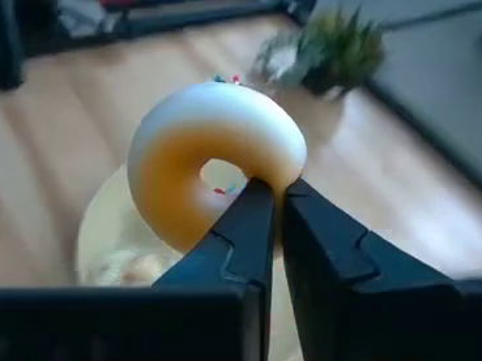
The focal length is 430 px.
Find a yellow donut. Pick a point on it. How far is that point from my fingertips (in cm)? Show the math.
Where the fingertips would meet: at (285, 202), depth ≈ 10.9 cm
Yellow donut: at (217, 121), depth ≈ 10.1 cm
Ahead = object depth − fingertip depth = 10.1 − 10.9 = -0.8 cm
Right of the fingertips ≈ -1.7 cm
Down from the fingertips ≈ -2.0 cm
Straight-line distance = √(ahead² + right² + down²) = √((-0.8)² + (-1.7)² + (-2.0)²) = 2.7 cm
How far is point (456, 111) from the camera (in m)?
2.060
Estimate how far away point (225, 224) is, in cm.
7.8
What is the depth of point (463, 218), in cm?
46.7
